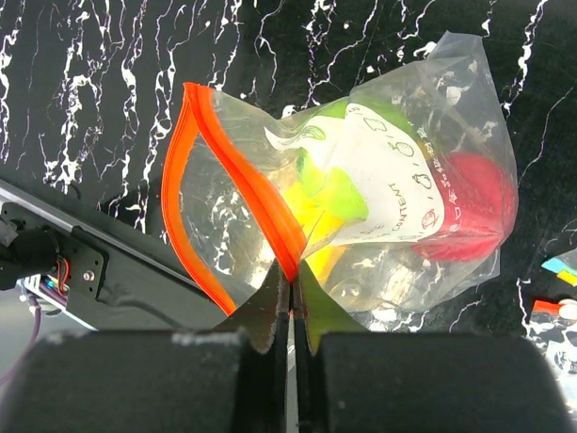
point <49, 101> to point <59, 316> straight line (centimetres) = 30.3
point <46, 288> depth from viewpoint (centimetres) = 53.9
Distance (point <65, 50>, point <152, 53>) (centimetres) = 14.0
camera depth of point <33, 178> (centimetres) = 52.5
